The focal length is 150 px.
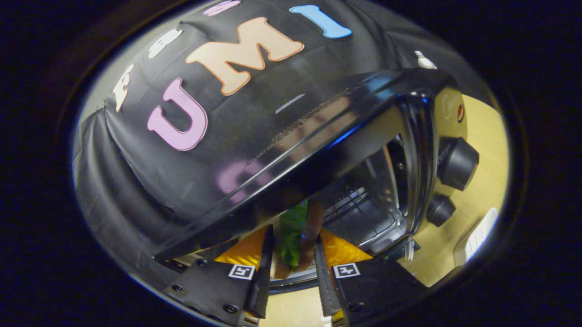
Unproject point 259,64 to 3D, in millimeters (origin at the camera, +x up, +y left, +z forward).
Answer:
(406, 116, 367)

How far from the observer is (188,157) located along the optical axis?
524 millimetres

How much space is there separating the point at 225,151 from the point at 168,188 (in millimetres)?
431

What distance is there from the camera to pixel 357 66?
0.408 metres

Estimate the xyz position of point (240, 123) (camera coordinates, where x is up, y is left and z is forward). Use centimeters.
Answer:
(19.0, 19.2, 48.6)

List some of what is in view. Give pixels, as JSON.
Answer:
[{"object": "food", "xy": [295, 231]}]

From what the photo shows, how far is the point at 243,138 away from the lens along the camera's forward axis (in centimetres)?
52.1

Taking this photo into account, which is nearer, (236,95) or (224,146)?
(236,95)

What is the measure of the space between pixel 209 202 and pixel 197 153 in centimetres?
30.6

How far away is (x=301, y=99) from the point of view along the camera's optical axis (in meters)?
0.466

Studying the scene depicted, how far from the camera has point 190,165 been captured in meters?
0.543

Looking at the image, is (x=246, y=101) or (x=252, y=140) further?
(x=252, y=140)

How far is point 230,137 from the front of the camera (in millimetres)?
510

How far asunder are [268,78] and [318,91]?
7.24 inches

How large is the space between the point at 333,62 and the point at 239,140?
1.618 feet

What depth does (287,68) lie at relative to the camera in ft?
1.291

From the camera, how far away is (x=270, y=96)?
446 mm

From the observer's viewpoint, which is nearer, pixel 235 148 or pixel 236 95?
pixel 236 95
